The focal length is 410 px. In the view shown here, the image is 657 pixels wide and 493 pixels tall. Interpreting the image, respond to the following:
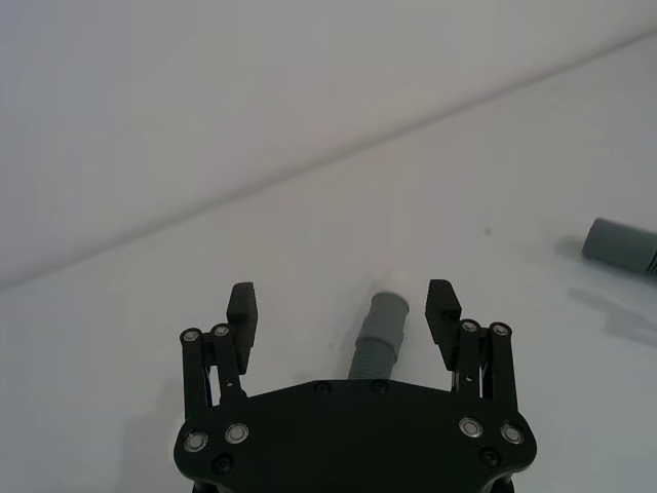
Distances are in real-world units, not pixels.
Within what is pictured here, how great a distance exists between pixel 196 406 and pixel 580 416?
209 mm

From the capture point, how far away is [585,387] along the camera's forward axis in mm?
233

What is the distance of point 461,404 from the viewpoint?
113mm

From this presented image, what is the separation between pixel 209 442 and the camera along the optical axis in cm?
10.3

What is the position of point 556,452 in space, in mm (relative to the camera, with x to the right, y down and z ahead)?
(119, 106, 207)

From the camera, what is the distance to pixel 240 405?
0.369ft

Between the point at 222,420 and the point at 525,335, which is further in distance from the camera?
the point at 525,335

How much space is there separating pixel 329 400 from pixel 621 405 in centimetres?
20.4

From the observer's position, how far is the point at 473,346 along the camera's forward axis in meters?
0.140

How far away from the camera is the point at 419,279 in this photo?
0.303m

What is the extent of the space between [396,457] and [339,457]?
0.046 feet

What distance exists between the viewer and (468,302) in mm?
283

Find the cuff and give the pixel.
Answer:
(389, 313)

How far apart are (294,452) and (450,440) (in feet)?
0.132

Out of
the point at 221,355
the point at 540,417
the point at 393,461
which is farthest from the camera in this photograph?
the point at 540,417

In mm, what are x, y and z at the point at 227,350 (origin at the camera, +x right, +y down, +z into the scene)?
(-35, 36, 142)

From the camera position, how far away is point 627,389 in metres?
0.231

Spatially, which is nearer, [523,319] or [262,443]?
[262,443]
